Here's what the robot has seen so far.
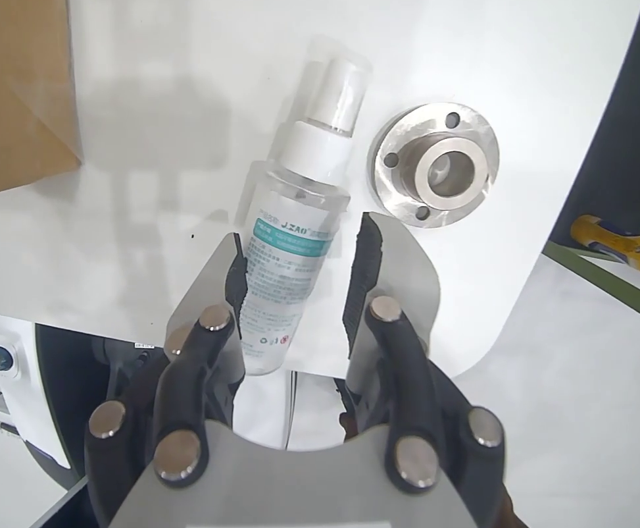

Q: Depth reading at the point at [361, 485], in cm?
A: 6 cm
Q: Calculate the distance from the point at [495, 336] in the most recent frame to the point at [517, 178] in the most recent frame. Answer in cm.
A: 9 cm
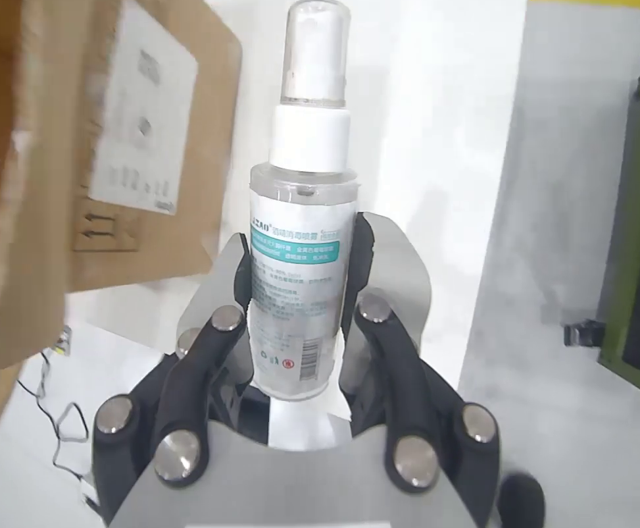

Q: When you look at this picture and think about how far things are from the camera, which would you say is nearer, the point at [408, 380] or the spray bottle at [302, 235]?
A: The point at [408, 380]
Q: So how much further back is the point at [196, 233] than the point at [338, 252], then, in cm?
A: 17 cm
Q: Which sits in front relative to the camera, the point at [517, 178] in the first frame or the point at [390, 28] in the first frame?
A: The point at [390, 28] in the first frame
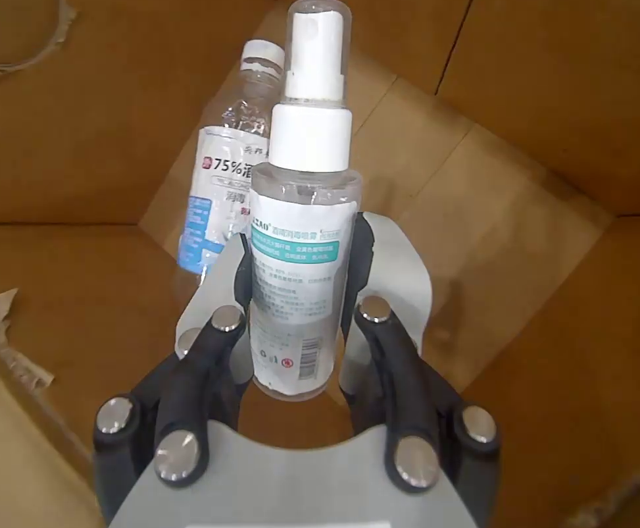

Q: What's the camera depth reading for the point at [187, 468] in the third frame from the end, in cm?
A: 5 cm
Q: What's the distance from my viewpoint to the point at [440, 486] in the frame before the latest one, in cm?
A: 6 cm
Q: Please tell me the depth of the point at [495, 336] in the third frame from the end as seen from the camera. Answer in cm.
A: 19 cm
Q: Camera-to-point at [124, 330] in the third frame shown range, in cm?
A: 17 cm
